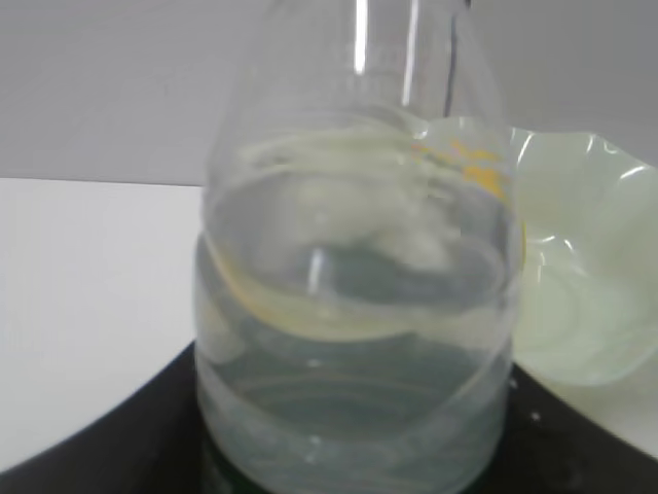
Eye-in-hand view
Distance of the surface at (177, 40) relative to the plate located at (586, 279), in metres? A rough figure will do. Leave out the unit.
0.26
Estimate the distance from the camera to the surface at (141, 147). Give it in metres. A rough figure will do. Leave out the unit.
0.34
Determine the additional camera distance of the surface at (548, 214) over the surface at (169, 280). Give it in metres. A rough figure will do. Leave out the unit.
0.04
